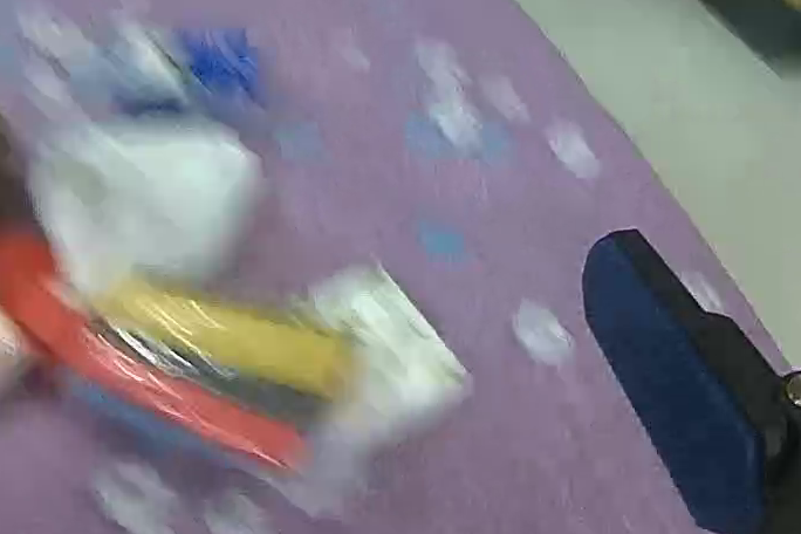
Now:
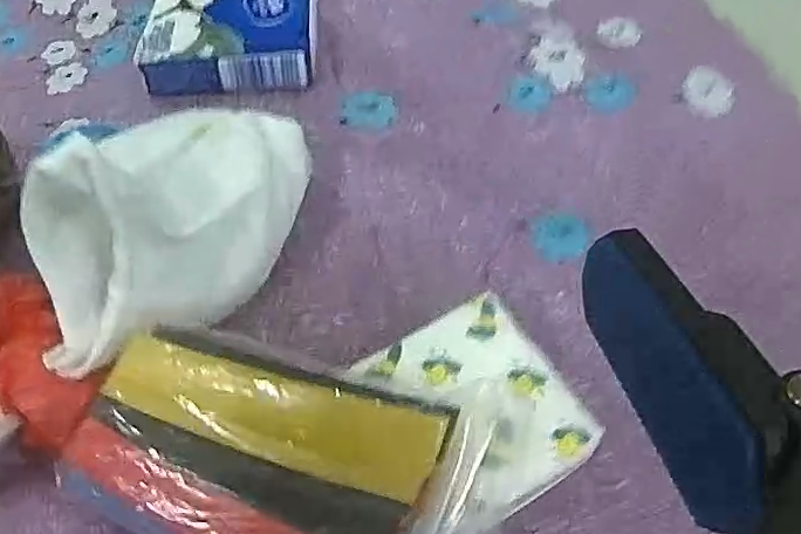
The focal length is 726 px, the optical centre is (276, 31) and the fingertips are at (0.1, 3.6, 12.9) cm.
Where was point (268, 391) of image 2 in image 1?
[226, 318]
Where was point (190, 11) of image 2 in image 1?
[157, 53]
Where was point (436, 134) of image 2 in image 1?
[355, 167]
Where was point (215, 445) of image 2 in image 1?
[187, 351]
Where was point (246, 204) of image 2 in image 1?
[208, 195]
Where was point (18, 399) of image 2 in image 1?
[33, 327]
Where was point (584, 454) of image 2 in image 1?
[456, 386]
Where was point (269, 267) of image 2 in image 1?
[222, 249]
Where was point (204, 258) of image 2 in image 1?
[175, 231]
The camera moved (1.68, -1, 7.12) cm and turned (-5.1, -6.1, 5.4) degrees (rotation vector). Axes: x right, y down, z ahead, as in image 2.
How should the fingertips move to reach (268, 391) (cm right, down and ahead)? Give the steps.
In image 1: (226, 318)
Lens distortion: noticeable, but triangulation still works here
With the camera's turn undone = (226, 318) rotated by (5.1, 6.1, -5.4) degrees = (327, 245)
Disparity in y = 245 - 391 = -146 px
Pixels from centre = 245 - 31 = 214 px
Depth = (focal length · move down - pixels from centre · move ahead) / disparity = (726 · (-1) - 214 · 7.12) / (-146) = (-726 - 1523.68) / (-146) = -2249.68 / (-146) = 15.4 cm
Right of the camera ≈ -0.2 cm
Down from the camera ≈ 8.4 cm
Offset = (right, down, depth) - fingertips = (-0.2, 8.4, 15.4) - (0.1, 3.6, 12.9) = (-0.3, 4.8, 2.5) cm
Would closing now pinch that exact spot? no
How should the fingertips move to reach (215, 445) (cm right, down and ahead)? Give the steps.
In image 1: (187, 351)
Lens distortion: too large to triangulate
Estimated depth ≈ 13.5 cm
Right of the camera ≈ -1.3 cm
Down from the camera ≈ 8.8 cm
Offset = (right, down, depth) - fingertips = (-1.3, 8.8, 13.5) - (0.1, 3.6, 12.9) = (-1.4, 5.2, 0.6) cm
Would closing now pinch that exact spot? no
